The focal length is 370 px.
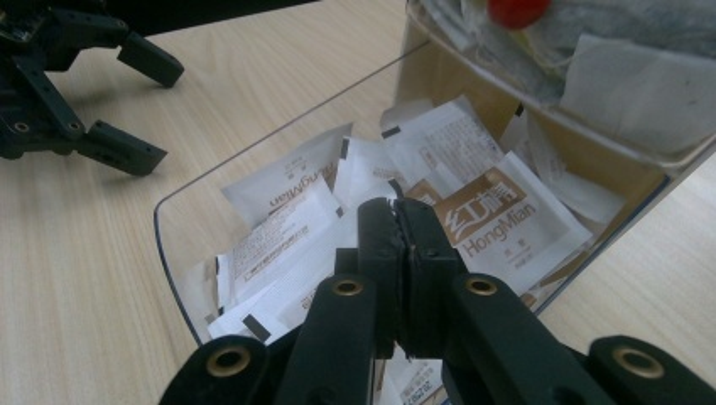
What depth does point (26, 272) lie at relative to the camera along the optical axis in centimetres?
18.8

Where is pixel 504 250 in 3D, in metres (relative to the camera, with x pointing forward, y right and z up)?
(0.146, 0.059, -0.019)

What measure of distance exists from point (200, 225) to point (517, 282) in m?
0.17

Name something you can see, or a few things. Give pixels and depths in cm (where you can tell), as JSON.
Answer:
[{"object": "sachets", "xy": [473, 210], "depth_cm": 15.1}, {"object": "clear box", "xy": [181, 243]}]

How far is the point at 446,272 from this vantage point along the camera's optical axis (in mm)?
77

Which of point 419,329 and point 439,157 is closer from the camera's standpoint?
point 419,329

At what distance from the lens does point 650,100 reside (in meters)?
0.10

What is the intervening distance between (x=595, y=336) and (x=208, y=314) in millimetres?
191

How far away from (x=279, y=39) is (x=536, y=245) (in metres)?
0.29

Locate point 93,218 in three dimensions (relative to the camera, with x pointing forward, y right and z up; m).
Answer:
(0.210, -0.152, -0.009)

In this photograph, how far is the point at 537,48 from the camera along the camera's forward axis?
115mm

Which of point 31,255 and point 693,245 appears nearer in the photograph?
point 31,255

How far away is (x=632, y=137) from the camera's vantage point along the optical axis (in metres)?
0.11

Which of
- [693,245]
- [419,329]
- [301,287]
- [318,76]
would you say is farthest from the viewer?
[318,76]

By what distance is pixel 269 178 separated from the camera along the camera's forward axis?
169mm

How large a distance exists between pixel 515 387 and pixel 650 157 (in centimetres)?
10.2

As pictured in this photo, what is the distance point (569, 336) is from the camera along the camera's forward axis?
184mm

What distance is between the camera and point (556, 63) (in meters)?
0.11
